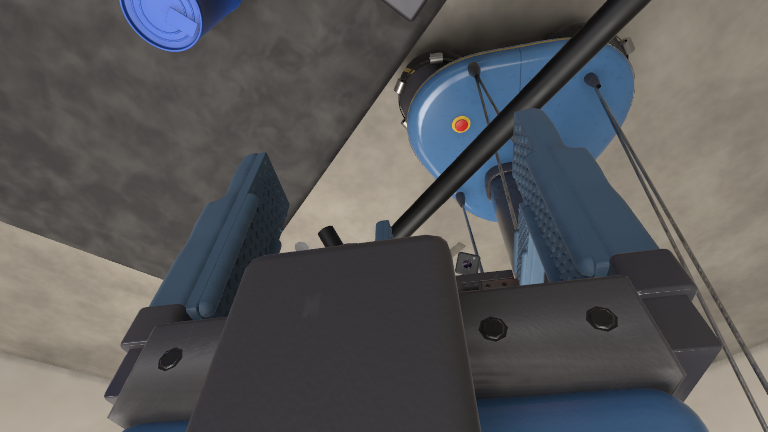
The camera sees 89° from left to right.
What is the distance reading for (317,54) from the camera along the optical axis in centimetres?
47.3

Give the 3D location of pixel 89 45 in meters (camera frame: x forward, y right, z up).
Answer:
(0.469, -0.355, 0.205)

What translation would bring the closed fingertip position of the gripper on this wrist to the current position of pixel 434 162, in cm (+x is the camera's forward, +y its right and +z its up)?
(92.6, 13.8, 12.7)

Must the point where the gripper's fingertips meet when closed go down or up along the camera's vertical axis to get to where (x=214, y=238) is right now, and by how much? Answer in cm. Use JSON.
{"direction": "down", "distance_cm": 2.8}

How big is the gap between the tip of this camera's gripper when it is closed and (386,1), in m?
0.328

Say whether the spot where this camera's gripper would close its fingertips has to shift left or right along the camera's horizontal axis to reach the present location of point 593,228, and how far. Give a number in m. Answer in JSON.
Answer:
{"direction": "right", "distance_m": 0.047}

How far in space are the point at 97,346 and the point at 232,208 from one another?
277.7cm

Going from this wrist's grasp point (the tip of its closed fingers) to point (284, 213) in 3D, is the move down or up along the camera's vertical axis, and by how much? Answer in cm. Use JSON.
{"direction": "down", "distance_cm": 2.1}

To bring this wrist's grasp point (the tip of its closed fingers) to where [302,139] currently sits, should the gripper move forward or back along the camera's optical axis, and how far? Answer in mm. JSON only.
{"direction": "forward", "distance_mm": 394}

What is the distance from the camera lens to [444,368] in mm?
41

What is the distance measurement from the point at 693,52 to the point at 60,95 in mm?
1511

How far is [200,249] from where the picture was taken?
113 millimetres

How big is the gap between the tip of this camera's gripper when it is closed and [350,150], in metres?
1.240

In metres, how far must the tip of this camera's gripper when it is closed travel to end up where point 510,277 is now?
0.222

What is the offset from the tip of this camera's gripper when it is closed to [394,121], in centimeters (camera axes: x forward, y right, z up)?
(114.1, 3.2, 29.4)

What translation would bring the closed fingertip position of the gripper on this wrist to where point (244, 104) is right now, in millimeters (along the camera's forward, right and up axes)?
(360, -188, 126)

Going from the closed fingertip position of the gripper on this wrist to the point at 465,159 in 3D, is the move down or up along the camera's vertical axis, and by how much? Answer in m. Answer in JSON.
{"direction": "up", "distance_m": 0.033}

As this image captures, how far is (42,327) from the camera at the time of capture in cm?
213.2

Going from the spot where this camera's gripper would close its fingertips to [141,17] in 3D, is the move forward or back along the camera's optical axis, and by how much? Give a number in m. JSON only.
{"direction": "forward", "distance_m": 0.174}

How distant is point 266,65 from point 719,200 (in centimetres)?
177.4
